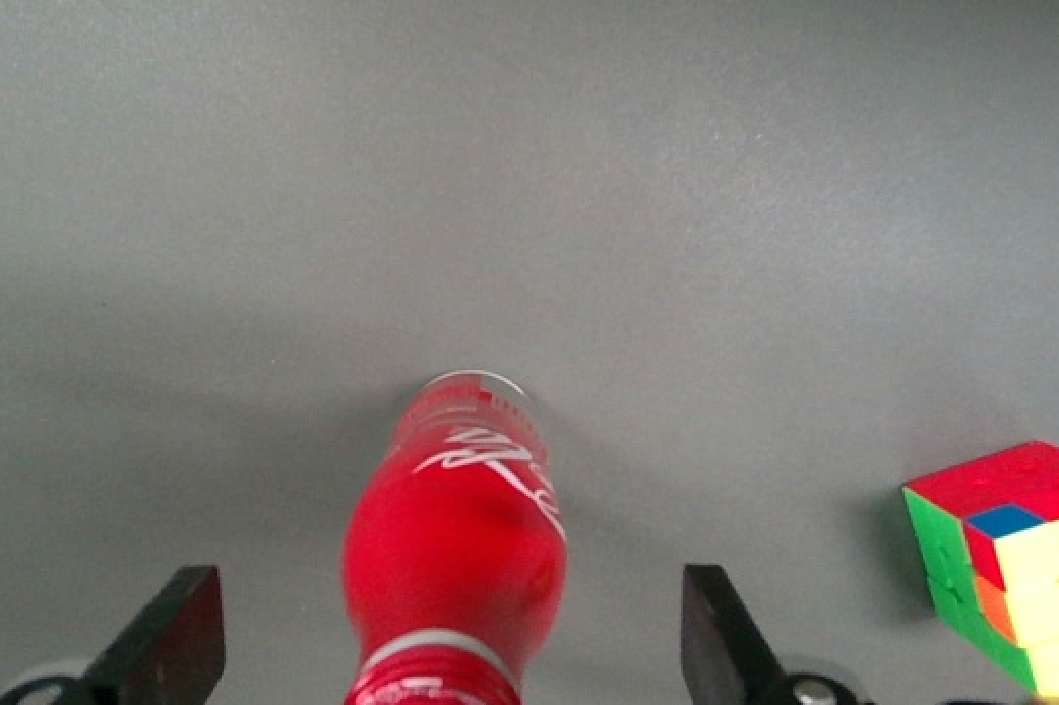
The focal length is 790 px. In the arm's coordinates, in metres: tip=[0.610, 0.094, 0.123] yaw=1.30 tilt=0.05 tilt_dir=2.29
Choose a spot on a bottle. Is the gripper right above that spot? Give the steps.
Bottle: pixel (454, 545)
Where the gripper would land: (444, 580)
Offset right in the image ~ 0.002 m
Offset up in the image ~ 0.009 m
Image right, in the arm's axes = (cos(yaw), sin(yaw)) = (cos(1.30), sin(1.30)) = (0.267, 0.964)
Image up, in the arm's axes = (-sin(yaw), cos(yaw)) = (-0.964, 0.267)
Move = offset right * image right + offset up * image up = 0.002 * (0.267, 0.964) + 0.009 * (-0.964, 0.267) = (-0.008, 0.004) m
Target = tip + move = (0.610, 0.094) + (-0.008, 0.004) = (0.602, 0.098) m
Length of the move = sqrt((-0.008)**2 + 0.004**2) = 0.009 m
Lined up (within 0.02 m)? 0.009 < 0.02, so yes
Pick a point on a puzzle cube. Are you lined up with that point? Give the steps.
Puzzle cube: pixel (1023, 529)
Where the gripper would land: (444, 580)
Offset right in the image ~ 0.177 m
Offset up in the image ~ -0.026 m, after correcting for the viewing angle (in raw pixels, the point is above the landing spot)
Image right, in the arm's axes = (cos(yaw), sin(yaw)) = (cos(1.30), sin(1.30)) = (0.267, 0.964)
Image up, in the arm's axes = (-sin(yaw), cos(yaw)) = (-0.964, 0.267)
Move = offset right * image right + offset up * image up = 0.177 * (0.267, 0.964) + (-0.026) * (-0.964, 0.267) = (0.072, 0.164) m
Target = tip + move = (0.610, 0.094) + (0.072, 0.164) = (0.682, 0.258) m
Length of the move = sqrt(0.072**2 + 0.164**2) = 0.179 m
Lined up (within 0.02 m)? 0.179 >= 0.02, so no
